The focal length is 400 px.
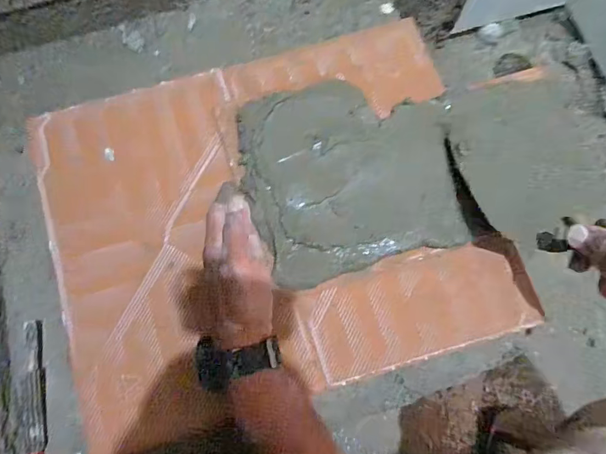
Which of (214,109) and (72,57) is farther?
(72,57)

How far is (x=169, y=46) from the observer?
570 mm

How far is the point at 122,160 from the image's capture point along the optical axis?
44.7 centimetres

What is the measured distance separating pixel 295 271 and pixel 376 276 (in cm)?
8.9

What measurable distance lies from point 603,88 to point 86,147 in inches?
35.51

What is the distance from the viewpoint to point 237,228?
324 mm

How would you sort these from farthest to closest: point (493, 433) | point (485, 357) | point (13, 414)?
point (493, 433) > point (485, 357) > point (13, 414)

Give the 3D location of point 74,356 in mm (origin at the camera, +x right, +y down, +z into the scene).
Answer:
(-242, 138, 389)

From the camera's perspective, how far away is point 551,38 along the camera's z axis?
2.869 feet

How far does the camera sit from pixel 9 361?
0.408 meters

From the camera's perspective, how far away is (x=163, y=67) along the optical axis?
1.869 feet

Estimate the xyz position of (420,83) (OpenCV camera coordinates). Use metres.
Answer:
(0.135, -0.168, 0.503)

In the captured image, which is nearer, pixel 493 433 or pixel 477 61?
pixel 493 433

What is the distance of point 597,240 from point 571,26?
2.245 feet

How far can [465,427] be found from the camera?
64.0cm

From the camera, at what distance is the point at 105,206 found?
16.90 inches

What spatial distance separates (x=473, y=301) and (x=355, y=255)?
0.456 feet

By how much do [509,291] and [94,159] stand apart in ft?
1.592

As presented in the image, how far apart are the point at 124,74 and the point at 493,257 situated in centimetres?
52.9

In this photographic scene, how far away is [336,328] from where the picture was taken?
16.81 inches

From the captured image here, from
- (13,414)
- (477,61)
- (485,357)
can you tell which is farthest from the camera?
(477,61)

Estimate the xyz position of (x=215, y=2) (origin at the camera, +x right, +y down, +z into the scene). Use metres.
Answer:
(-0.128, -0.322, 0.586)

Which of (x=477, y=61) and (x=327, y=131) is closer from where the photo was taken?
(x=327, y=131)
